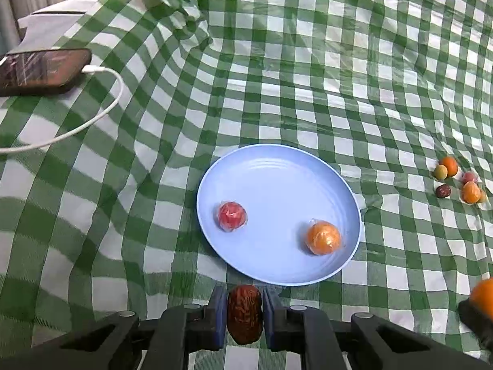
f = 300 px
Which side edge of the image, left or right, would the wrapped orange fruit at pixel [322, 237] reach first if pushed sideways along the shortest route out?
Right.
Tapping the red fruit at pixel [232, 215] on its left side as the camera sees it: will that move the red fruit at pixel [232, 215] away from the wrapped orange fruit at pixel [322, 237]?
No.
